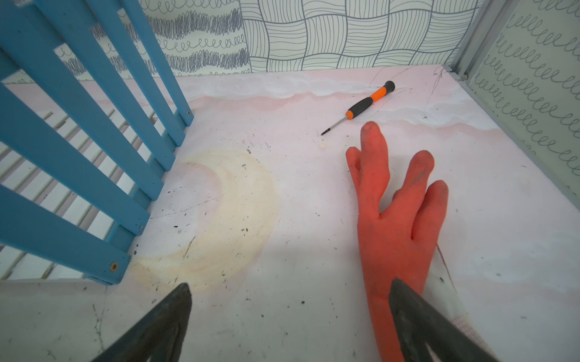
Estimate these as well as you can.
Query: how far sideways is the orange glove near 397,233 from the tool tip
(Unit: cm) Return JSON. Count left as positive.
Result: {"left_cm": -8.0}
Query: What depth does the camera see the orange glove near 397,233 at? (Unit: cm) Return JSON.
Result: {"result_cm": 14.9}
